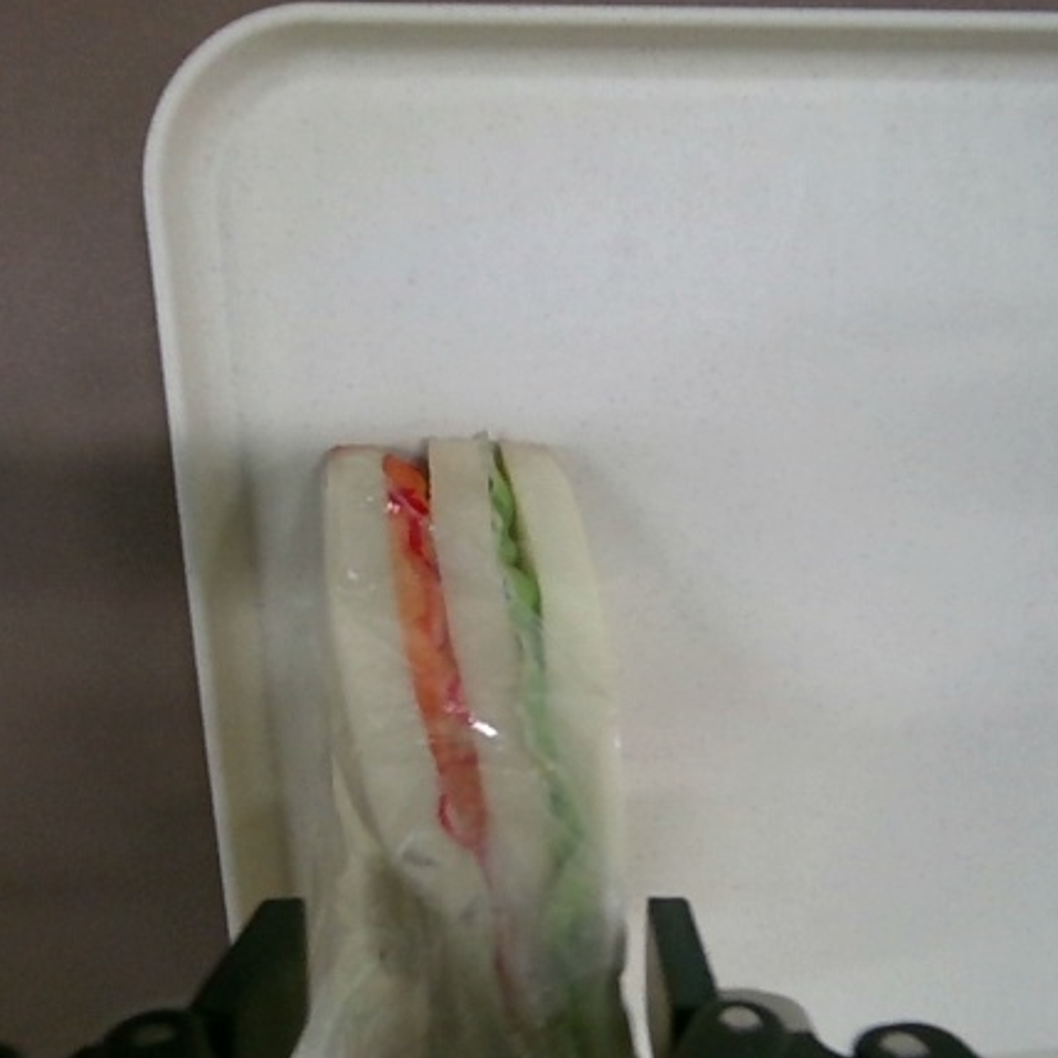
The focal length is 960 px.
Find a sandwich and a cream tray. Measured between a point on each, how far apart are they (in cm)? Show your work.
Sandwich: pixel (462, 699), depth ≈ 15.7 cm
Cream tray: pixel (918, 452), depth ≈ 22.0 cm
Difference in the image plane ≈ 10.7 cm
Depth difference = 22.0 − 15.7 = 6.3 cm
Total distance = √(difference in the image plane² + depth difference²) = √(10.7² + 6.3²) = 12.4 cm
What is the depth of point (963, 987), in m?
0.25
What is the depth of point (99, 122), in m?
0.19
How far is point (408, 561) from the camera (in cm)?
17.1
